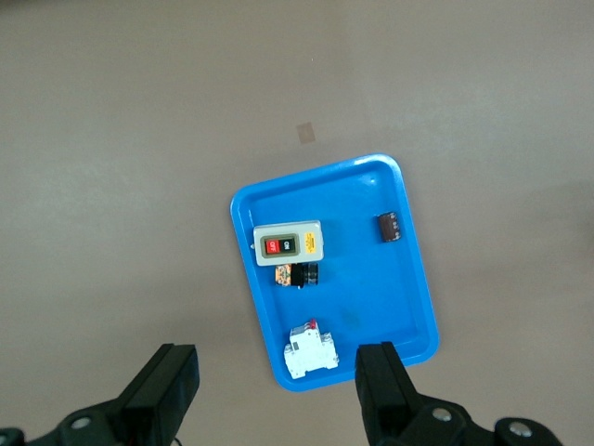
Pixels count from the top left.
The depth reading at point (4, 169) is 57.0 centimeters.
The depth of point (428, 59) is 55.0 centimeters.
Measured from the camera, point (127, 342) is 59.0 centimeters away.
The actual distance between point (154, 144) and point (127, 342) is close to 32.6 centimeters.
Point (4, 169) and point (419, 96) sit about 66.6 centimeters from each other.
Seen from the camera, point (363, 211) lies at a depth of 56.7 centimeters.
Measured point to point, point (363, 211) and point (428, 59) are 25.3 centimeters apart.
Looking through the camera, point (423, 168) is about 56.3 centimeters away.
